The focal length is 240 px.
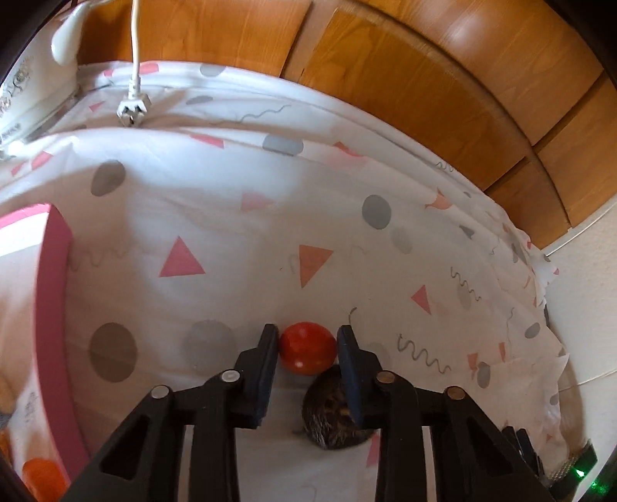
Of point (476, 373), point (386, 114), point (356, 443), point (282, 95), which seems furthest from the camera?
point (386, 114)

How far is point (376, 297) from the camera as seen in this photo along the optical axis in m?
0.16

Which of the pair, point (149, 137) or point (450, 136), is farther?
point (450, 136)

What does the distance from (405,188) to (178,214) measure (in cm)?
18.6

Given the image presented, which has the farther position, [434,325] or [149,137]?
[434,325]

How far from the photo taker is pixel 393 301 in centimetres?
16.9

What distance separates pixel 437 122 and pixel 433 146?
0.04 meters

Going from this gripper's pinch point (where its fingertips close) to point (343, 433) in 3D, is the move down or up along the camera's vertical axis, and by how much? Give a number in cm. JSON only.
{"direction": "down", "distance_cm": 4.5}

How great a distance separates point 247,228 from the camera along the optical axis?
0.15 metres

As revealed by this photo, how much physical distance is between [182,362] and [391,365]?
0.13 metres

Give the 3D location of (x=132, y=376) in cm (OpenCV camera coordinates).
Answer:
(-8.5, 5.2, 8.4)

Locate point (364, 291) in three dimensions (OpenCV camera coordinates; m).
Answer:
(0.040, 0.016, 0.162)

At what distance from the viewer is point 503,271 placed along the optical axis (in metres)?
0.26

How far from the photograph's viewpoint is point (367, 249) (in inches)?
7.06

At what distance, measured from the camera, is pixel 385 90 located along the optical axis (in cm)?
21.7

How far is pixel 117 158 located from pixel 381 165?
21.1 centimetres

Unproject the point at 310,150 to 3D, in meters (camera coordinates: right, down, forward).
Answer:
(0.003, -0.090, 0.164)

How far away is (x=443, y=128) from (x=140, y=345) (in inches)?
15.35

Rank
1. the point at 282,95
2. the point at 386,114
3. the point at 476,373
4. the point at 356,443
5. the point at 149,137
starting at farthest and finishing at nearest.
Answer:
the point at 386,114, the point at 282,95, the point at 476,373, the point at 149,137, the point at 356,443

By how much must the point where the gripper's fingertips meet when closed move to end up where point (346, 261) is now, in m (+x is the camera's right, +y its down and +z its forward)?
(0.028, -0.040, 0.036)

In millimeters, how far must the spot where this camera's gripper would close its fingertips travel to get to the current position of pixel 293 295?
22

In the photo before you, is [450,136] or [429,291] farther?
[450,136]

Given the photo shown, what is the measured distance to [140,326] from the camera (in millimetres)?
96

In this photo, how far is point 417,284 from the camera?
188 mm

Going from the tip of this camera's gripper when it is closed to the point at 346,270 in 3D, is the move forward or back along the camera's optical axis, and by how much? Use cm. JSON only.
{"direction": "forward", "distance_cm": 3.2}

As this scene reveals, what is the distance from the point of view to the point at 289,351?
0.11 m

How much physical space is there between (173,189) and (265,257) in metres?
0.08
